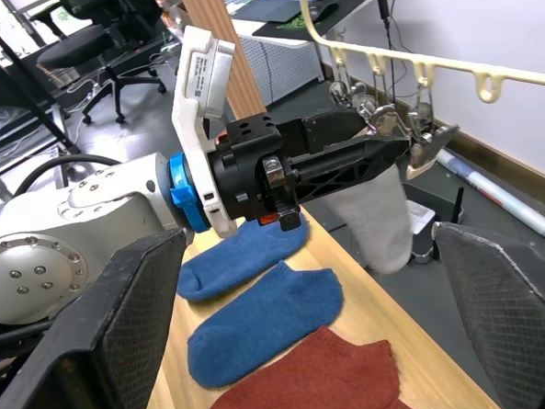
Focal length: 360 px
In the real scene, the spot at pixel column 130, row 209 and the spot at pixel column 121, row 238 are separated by 0.7 inches, point to point.
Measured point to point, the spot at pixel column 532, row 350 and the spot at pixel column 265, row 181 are 6.2 inches apart.
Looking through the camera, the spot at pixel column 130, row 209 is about 7.6 inches away.
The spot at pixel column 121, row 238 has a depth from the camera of 7.7 inches.
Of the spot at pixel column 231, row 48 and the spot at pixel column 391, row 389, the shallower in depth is the spot at pixel column 231, row 48.
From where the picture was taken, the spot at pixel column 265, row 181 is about 8.1 inches away.
